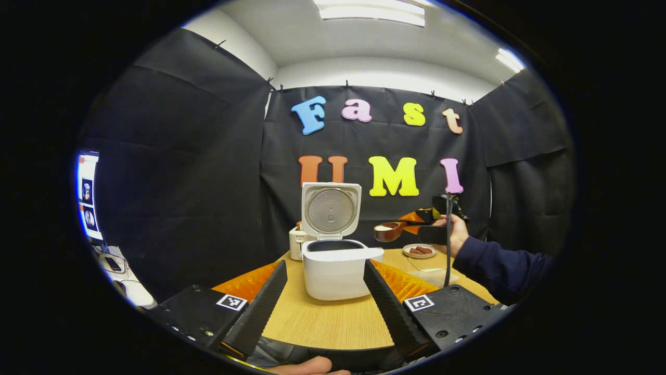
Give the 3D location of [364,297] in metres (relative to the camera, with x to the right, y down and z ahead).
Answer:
(0.099, 0.369, 0.404)

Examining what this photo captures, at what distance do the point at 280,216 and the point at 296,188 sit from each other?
0.797 feet

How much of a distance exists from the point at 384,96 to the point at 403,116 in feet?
0.839

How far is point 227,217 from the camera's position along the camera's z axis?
765mm

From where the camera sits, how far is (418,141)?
1077 millimetres

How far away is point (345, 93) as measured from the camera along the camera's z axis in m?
1.102

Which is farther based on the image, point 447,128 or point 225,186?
point 447,128

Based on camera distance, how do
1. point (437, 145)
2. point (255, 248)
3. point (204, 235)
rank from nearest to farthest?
point (204, 235) < point (255, 248) < point (437, 145)

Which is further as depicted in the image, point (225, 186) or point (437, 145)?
point (437, 145)

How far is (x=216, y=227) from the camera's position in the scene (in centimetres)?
69.0

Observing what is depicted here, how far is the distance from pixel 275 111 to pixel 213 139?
590mm

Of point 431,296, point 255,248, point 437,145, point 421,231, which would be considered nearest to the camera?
point 431,296

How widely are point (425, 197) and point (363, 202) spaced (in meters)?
0.447

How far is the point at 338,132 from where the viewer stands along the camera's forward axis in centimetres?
110.0

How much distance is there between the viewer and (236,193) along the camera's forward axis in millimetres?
832

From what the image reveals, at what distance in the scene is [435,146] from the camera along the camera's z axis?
3.438 ft

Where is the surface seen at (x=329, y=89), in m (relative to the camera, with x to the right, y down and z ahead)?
(-0.029, -0.919, 1.100)

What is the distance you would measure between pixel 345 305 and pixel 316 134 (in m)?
1.107

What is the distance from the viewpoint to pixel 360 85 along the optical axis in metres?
1.120

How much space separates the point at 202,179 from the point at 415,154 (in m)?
1.343

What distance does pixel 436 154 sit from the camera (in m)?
1.045

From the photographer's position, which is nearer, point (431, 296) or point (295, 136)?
point (431, 296)

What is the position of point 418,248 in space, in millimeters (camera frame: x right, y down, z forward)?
(494, 376, 811)
